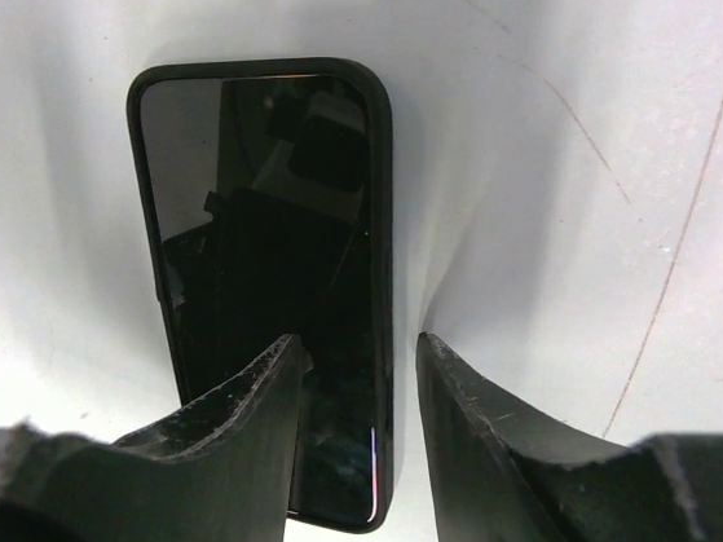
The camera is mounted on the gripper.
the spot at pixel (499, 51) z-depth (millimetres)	122
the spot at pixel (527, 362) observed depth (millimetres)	145
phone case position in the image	(254, 67)
